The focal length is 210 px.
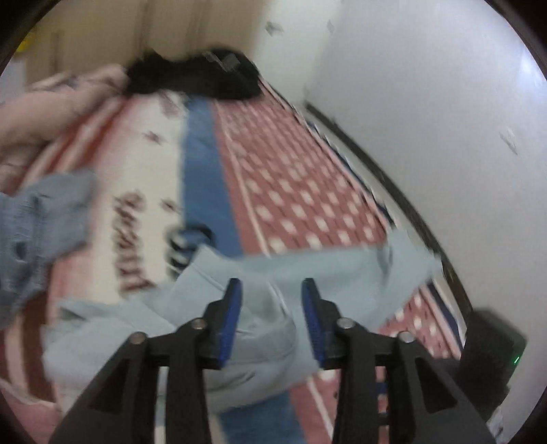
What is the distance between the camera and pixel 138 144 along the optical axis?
361 millimetres

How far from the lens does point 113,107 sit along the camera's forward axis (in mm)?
468

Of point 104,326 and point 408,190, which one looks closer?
point 104,326

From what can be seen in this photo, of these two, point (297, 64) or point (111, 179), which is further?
point (297, 64)

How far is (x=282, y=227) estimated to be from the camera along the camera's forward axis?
31.2 cm

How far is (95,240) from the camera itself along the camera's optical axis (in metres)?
0.220

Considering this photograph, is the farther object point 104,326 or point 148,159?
point 148,159

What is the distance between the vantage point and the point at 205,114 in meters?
0.504

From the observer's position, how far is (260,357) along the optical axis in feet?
0.586

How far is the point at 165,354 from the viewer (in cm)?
6.4

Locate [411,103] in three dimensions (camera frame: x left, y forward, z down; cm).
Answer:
(-110.5, 115.0, -100.4)

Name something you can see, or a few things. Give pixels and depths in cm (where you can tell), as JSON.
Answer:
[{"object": "wall", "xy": [427, 102], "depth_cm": 101.9}, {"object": "pants", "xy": [260, 307], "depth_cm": 22.3}, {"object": "blue denim garment", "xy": [38, 219]}]

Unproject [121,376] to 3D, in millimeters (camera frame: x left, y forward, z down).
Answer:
(57, 48, 55)

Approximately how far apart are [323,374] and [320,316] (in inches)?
6.35

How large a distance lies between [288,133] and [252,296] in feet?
1.480

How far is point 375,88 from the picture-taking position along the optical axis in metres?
1.423

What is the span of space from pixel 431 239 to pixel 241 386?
1.656m

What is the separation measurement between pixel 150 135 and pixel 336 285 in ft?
1.589
